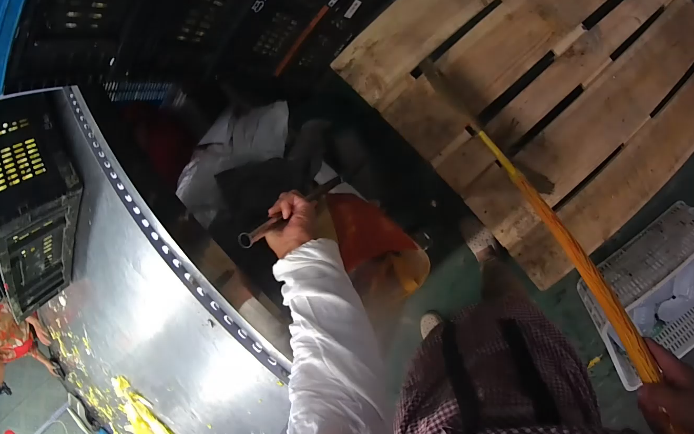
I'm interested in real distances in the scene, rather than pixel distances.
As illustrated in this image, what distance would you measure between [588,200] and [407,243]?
24.48 inches

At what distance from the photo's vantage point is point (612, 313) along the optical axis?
275mm

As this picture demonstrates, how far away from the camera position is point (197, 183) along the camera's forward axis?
73.6 centimetres

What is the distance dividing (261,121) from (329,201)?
292mm

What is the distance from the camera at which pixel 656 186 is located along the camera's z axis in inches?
24.28

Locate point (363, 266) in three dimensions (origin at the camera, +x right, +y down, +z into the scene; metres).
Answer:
(0.036, 0.109, 0.706)

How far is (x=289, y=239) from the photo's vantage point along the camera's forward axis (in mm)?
406

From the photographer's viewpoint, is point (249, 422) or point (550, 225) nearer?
point (550, 225)

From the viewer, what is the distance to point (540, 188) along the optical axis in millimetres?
783

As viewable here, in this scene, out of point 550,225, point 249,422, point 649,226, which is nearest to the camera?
point 550,225

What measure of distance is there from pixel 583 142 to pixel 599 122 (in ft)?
0.262

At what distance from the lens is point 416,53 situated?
0.802 metres

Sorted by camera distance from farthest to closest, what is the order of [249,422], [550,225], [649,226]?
1. [649,226]
2. [249,422]
3. [550,225]

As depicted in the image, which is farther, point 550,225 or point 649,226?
point 649,226

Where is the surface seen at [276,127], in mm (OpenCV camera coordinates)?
(-185, -229, 802)

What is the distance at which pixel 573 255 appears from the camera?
367mm

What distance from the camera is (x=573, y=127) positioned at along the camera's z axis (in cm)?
69.6

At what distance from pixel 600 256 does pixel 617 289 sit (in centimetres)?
13.8

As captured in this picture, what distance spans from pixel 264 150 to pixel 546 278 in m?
0.889

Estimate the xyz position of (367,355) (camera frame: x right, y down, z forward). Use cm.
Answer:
(1.7, 13.3, 29.3)

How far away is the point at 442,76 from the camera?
697mm

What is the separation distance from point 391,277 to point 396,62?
1.903ft
